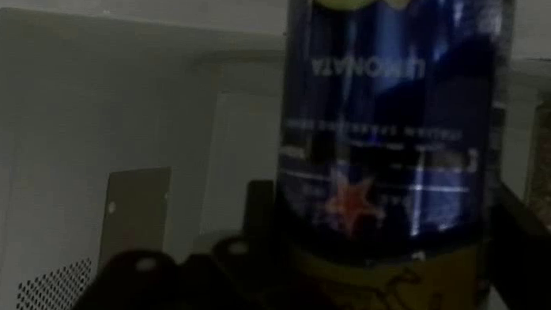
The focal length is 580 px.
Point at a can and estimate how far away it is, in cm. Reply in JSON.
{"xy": [395, 76], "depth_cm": 12.5}
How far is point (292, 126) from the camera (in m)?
0.14
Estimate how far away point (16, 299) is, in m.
0.28
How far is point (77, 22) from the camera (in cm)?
24.3
